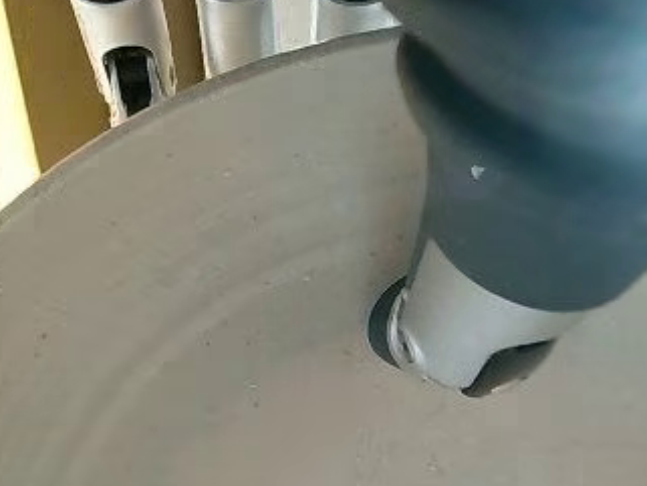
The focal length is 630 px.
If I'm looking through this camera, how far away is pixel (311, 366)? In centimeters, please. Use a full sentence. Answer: Pixel (311, 366) appears at a camera distance of 12.3cm.
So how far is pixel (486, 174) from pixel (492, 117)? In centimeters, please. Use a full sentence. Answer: The actual distance between pixel (486, 174) and pixel (492, 117) is close to 0.7cm.
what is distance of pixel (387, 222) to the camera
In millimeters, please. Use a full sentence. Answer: Measured from the camera, pixel (387, 222) is 118mm away.
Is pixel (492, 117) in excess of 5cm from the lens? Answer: Yes
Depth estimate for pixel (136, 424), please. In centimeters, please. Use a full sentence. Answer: Seen from the camera, pixel (136, 424) lies at a depth of 11.5cm.
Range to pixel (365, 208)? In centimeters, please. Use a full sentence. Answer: The distance between the lens and pixel (365, 208) is 11.6cm.
